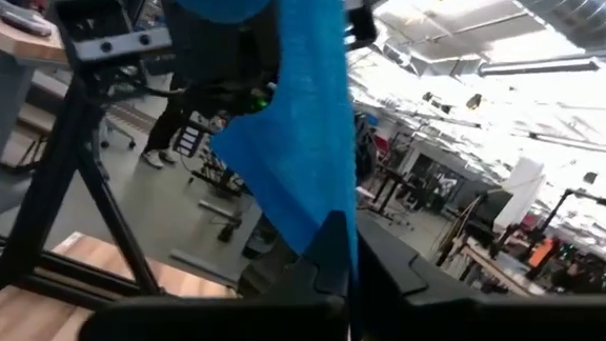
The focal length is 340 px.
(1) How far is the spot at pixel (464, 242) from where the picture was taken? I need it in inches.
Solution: About 148.8in from the camera.
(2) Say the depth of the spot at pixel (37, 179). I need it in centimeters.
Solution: Close to 47.6cm.
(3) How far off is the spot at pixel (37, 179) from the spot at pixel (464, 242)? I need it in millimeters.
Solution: Approximately 4053mm.
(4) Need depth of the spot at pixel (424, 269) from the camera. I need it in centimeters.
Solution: It's about 6.6cm away.
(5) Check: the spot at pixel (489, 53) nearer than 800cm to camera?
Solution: Yes
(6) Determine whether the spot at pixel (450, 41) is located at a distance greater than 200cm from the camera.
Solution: Yes
